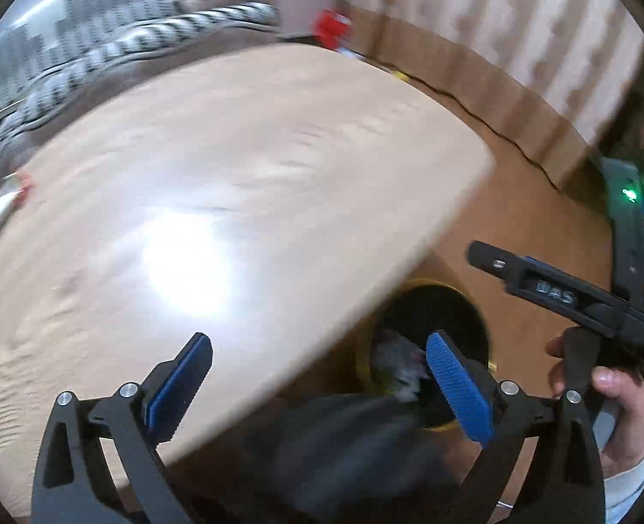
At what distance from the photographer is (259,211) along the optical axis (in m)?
0.223

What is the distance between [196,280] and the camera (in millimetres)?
186

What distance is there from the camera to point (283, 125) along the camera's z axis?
0.943ft

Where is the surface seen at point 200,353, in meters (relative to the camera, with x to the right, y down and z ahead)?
(-0.050, 0.038, 0.096)

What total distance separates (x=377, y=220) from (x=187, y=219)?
0.170 m

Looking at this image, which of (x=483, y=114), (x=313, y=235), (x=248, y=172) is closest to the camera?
(x=313, y=235)

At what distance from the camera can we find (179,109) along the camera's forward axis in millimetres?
294

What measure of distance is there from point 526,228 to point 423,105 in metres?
0.943

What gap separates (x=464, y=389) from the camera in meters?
0.073

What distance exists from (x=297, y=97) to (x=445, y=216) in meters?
0.260

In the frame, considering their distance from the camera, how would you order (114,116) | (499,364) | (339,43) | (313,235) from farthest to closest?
(339,43), (499,364), (114,116), (313,235)

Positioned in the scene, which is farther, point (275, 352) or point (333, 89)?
point (333, 89)

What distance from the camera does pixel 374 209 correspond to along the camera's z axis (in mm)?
240

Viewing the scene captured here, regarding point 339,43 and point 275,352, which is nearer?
point 275,352

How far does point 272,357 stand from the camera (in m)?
0.168

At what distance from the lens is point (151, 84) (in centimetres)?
33.7

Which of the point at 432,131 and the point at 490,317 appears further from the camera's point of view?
the point at 490,317

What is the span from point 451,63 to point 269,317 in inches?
74.68

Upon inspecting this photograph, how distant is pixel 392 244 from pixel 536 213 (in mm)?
1317

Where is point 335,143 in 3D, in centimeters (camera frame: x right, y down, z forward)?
(1.6, -13.5, 28.1)

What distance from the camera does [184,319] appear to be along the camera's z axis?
171 millimetres

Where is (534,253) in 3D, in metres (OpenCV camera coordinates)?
(0.914, -0.033, 0.870)

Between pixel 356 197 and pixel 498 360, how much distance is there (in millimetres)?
753
